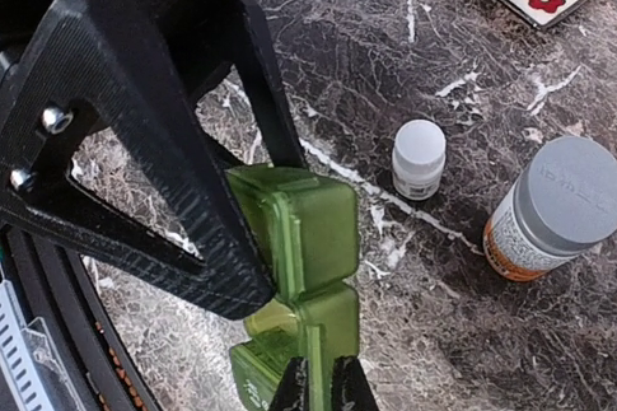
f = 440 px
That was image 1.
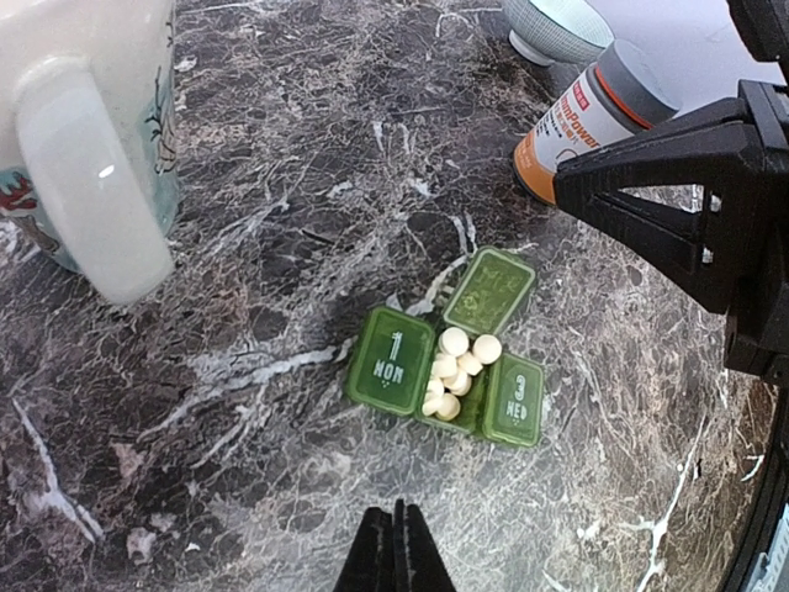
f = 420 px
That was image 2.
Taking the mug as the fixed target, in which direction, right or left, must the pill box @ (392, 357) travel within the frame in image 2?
Left.

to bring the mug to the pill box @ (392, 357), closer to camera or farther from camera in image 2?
Farther.

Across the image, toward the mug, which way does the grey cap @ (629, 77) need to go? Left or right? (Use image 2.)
Left.

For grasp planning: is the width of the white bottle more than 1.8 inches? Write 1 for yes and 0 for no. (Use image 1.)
0

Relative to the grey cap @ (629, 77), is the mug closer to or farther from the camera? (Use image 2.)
Closer.

